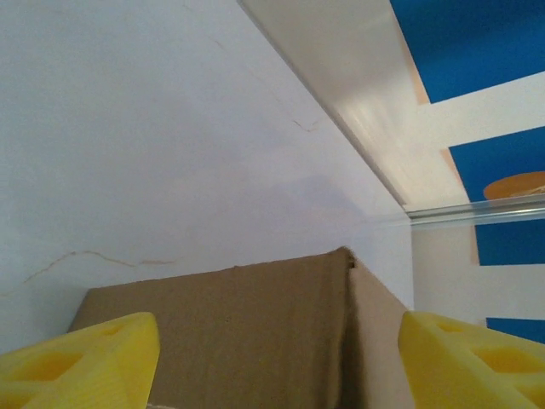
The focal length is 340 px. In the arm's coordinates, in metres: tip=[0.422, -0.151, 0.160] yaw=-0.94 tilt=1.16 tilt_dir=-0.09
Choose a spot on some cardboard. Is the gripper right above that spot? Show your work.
Cardboard: at (298, 332)
Going straight down, the gripper lands at: (47, 322)
Gap right in the image ≈ 0.010 m
Gap up in the image ≈ -0.002 m
Image right, in the arm's axes = (cos(yaw), sin(yaw)) = (cos(-0.94), sin(-0.94)) = (0.590, -0.808)
Image up, in the arm's axes = (-sin(yaw), cos(yaw)) = (0.808, 0.590)
Move = gap right × image right + gap up × image up = 0.010 × (0.590, -0.808) + (-0.002) × (0.808, 0.590) = (0.004, -0.009) m
New position = tip + move = (0.422, -0.151) + (0.004, -0.009) = (0.426, -0.160) m
Distance to move = √(0.004² + (-0.009)²) = 0.010 m
Lined up (within 0.02 m)? 0.010 < 0.02, so yes
